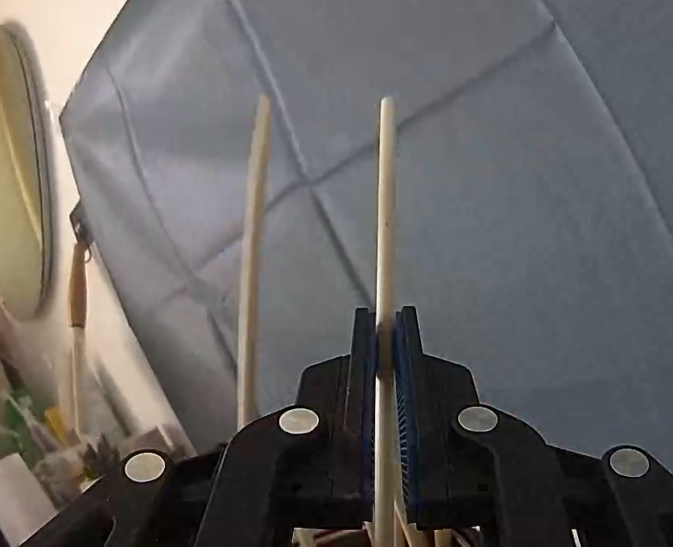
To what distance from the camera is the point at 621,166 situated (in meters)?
0.24

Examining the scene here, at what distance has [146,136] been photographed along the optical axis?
0.48m

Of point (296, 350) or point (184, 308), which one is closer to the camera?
point (296, 350)

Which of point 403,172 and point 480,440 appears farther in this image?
point 403,172

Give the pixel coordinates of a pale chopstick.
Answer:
(386,230)

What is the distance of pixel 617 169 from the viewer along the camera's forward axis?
0.782ft

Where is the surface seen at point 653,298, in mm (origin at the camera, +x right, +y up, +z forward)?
(182, -21, 246)

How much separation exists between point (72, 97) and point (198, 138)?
0.30 meters

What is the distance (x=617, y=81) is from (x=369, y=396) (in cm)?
23.2

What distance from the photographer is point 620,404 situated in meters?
0.28

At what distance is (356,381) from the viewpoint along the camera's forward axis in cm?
9.9

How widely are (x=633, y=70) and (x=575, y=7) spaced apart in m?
0.05

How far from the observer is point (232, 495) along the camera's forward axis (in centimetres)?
6.8

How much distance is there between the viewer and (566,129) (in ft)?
0.82

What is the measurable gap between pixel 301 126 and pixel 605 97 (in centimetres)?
21.7

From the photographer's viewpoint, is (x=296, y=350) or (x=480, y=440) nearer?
(x=480, y=440)

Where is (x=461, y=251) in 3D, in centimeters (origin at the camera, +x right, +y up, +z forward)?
(8.0, 1.3, 31.0)

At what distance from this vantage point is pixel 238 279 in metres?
0.45
